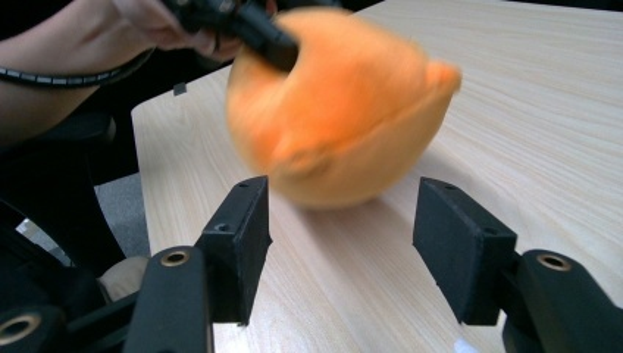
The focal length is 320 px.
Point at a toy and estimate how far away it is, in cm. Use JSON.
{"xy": [338, 118], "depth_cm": 15.3}
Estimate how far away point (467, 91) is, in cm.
34.0
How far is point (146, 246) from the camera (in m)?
1.266
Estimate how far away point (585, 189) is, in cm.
21.9
